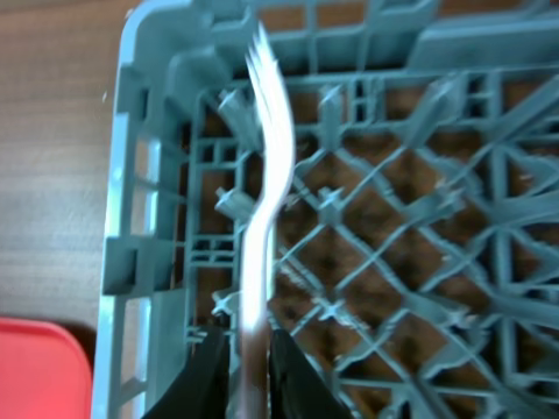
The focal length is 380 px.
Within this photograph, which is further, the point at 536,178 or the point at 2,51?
the point at 2,51

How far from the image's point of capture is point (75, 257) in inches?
11.69

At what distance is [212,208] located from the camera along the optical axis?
27.8 centimetres

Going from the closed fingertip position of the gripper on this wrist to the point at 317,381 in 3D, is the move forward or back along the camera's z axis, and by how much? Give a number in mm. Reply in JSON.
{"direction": "back", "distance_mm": 27}

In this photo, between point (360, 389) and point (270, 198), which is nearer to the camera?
point (270, 198)

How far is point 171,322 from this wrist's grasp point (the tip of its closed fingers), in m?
0.162

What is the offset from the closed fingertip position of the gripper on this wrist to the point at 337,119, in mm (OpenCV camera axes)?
(40, -85, 120)

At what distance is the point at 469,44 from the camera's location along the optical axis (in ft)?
0.758

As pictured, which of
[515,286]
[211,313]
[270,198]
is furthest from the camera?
[211,313]

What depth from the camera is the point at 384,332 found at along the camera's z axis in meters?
0.251

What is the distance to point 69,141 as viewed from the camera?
31.3 cm

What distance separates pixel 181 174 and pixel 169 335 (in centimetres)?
11.5

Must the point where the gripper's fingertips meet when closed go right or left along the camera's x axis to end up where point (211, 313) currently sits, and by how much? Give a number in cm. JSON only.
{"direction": "left", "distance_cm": 4.1}

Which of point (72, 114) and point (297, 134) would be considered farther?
point (72, 114)

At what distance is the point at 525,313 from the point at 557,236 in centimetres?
6.1

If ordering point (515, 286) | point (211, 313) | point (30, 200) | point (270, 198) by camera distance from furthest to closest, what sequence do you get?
point (30, 200)
point (211, 313)
point (515, 286)
point (270, 198)

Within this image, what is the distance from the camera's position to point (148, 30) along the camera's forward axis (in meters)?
0.209

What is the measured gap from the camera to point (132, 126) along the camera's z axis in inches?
7.80

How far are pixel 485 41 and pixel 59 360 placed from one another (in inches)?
14.50

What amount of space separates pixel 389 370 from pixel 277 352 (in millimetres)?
197

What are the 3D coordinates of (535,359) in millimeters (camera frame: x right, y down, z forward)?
(153, 90, 239)

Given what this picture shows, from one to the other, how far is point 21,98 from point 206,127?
0.189 m

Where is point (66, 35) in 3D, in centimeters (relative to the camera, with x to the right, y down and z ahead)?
(-19.5, -16.0, 32.9)

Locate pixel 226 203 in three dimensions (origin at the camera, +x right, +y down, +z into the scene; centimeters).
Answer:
(-2.7, -0.3, 19.1)

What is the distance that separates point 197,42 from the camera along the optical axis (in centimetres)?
23.4

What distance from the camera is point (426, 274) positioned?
25.5 centimetres

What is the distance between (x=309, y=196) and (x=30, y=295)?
24.4cm
